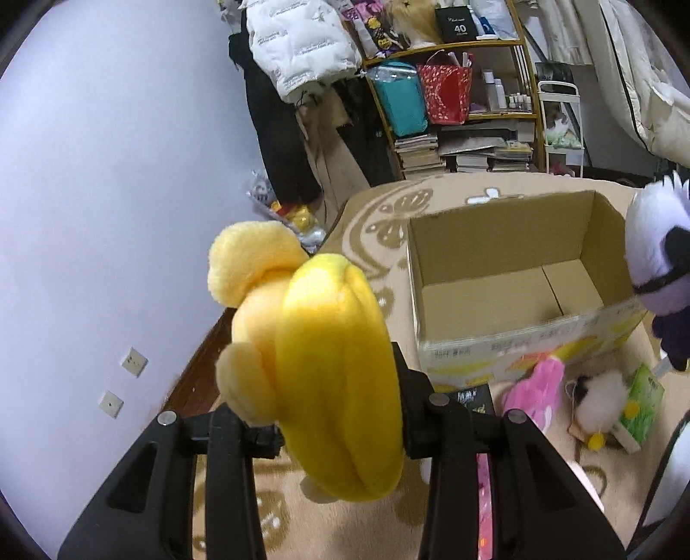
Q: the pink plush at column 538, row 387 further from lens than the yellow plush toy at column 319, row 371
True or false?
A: true
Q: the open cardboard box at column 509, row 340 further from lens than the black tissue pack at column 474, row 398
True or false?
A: false
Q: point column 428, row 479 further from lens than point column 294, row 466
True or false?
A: false
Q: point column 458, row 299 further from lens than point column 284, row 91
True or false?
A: false
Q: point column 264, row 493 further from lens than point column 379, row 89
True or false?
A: false
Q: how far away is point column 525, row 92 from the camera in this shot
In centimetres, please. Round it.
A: about 73 centimetres
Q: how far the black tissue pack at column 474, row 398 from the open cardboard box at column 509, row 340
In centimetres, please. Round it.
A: about 9 centimetres
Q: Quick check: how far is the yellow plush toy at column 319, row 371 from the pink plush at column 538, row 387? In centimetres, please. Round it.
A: about 20 centimetres
